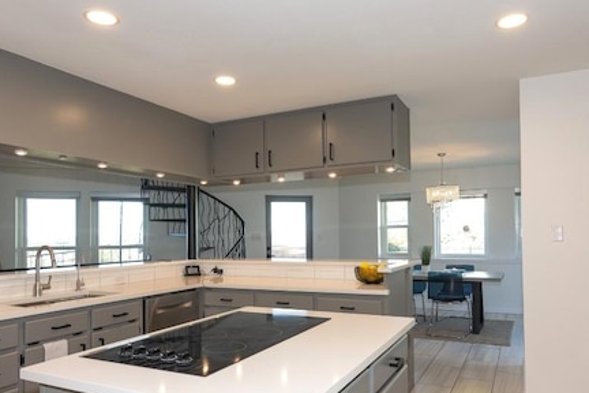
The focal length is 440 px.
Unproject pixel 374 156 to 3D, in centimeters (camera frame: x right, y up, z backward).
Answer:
(65, 32, -356)

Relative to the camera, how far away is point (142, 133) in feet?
12.0

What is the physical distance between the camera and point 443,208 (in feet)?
24.9

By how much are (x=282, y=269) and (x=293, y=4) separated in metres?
2.53

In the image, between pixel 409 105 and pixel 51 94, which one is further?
pixel 409 105

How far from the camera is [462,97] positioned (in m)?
3.65

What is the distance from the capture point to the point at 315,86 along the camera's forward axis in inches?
132

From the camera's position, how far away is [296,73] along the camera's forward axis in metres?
3.08

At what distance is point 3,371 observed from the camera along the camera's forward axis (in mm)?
2380

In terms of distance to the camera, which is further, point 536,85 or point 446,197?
point 446,197

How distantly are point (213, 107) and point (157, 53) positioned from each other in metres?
1.11

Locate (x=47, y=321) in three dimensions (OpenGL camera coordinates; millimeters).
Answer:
(-1440, -731, -2590)

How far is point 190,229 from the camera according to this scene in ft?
15.5

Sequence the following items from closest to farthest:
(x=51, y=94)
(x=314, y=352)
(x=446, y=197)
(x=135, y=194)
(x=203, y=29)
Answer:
(x=314, y=352)
(x=203, y=29)
(x=51, y=94)
(x=135, y=194)
(x=446, y=197)

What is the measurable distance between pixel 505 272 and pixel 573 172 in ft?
14.7

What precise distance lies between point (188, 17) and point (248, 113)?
1.79 metres

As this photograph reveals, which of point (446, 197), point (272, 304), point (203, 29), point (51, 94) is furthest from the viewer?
point (446, 197)

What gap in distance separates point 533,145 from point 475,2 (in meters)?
1.46

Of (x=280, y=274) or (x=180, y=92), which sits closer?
(x=180, y=92)

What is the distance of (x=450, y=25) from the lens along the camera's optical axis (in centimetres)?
239

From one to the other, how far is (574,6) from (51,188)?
3.74 m

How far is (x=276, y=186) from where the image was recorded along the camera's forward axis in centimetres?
737

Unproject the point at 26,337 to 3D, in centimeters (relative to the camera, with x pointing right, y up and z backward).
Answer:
(-150, -79, -248)
